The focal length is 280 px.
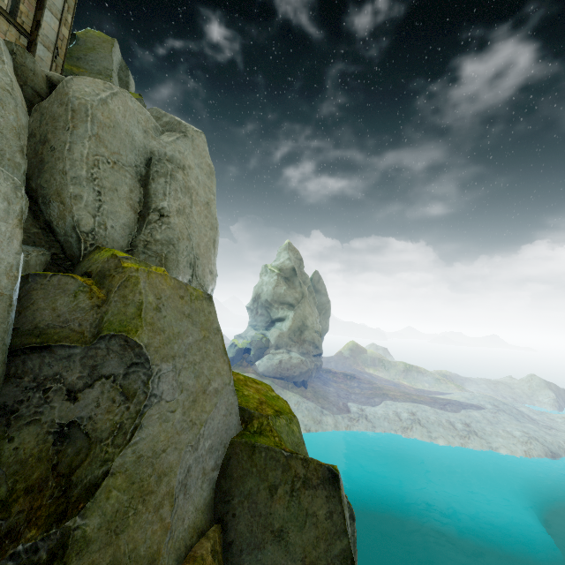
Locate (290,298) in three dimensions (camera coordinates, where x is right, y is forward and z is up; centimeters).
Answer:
(155, 5838, -337)

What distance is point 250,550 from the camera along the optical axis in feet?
22.7

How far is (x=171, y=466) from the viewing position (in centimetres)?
641

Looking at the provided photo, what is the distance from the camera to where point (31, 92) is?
9594 mm

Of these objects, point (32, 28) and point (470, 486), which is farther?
point (470, 486)

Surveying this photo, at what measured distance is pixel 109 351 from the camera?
660 cm

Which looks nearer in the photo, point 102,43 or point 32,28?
point 32,28

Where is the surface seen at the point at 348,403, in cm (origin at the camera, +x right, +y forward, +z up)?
(1080, 4641, -1994)

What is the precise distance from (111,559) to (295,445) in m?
6.05

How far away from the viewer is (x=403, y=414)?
144 ft

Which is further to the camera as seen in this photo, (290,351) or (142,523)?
(290,351)

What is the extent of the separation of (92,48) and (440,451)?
53.1 metres

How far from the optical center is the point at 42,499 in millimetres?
5250

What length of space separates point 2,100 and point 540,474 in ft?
186

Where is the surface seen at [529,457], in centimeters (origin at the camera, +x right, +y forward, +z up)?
(3224, 3691, -2289)

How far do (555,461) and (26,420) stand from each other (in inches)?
2196

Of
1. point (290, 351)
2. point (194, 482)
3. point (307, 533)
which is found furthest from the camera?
point (290, 351)

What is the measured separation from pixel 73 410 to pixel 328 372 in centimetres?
5856

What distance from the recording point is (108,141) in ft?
32.3

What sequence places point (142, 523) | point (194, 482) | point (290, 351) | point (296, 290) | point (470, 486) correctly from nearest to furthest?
1. point (142, 523)
2. point (194, 482)
3. point (470, 486)
4. point (290, 351)
5. point (296, 290)

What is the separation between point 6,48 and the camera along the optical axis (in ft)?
26.2

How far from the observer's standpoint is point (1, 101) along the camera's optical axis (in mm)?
7348

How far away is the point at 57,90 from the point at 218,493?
43.5 feet
